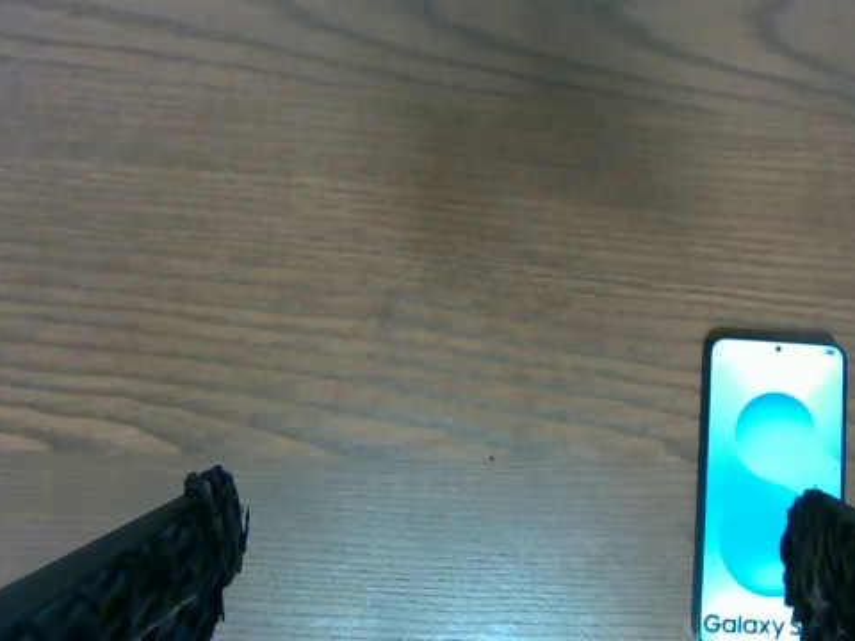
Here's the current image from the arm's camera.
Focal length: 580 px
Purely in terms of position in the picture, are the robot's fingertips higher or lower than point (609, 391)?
Lower.

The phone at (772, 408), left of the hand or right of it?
Right.

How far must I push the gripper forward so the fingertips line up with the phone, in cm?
17.7 cm.

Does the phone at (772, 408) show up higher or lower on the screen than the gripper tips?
Higher.

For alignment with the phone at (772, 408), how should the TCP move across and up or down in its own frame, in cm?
Right 13.4 cm, then down 9.9 cm.

